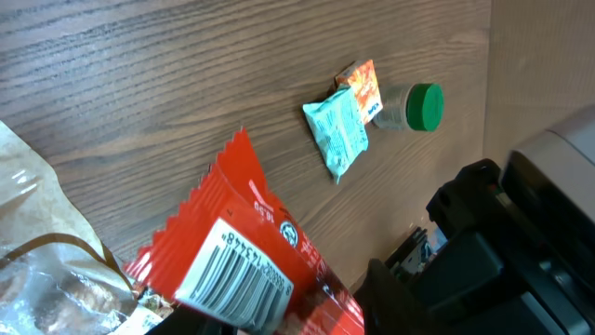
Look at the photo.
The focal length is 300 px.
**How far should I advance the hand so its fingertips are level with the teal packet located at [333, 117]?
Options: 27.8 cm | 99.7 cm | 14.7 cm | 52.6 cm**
27.8 cm

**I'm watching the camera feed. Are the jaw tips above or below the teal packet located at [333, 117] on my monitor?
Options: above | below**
below

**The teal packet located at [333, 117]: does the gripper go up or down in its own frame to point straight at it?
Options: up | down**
down

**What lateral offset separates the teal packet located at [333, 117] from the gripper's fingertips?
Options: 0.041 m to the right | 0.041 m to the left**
0.041 m to the right

